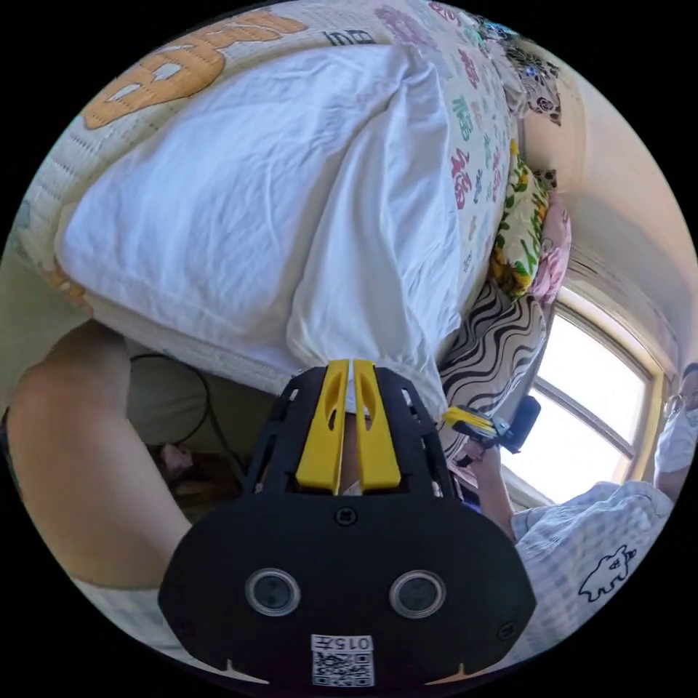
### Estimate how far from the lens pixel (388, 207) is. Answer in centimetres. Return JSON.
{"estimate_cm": 20.3}

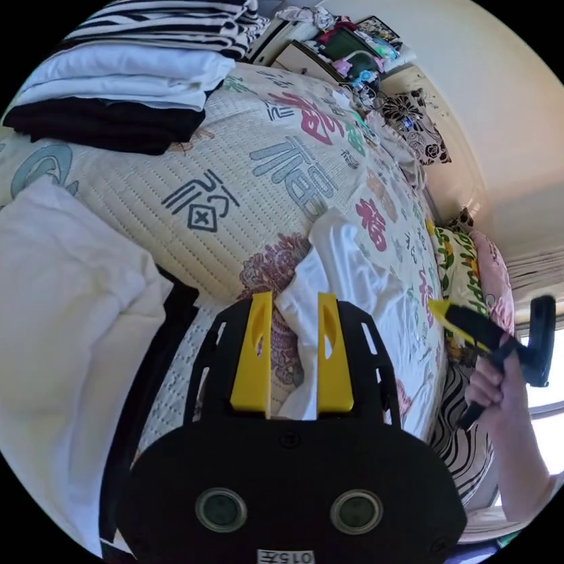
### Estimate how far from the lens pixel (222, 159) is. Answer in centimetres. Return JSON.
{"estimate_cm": 21.5}

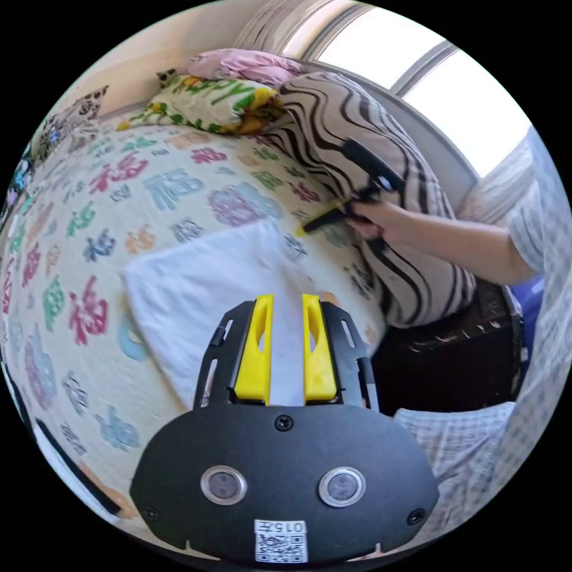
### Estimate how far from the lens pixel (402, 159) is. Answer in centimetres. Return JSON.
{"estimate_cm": 34.9}

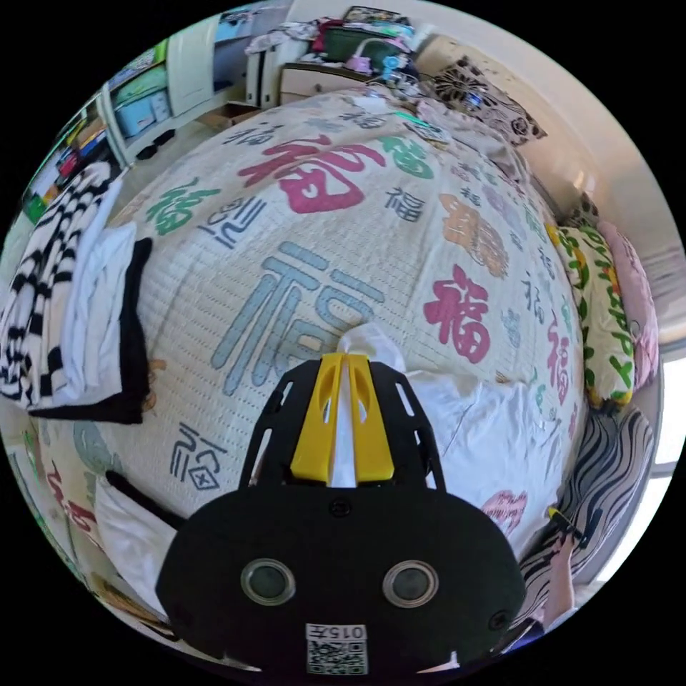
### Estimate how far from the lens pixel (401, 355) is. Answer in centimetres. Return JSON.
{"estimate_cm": 24.2}

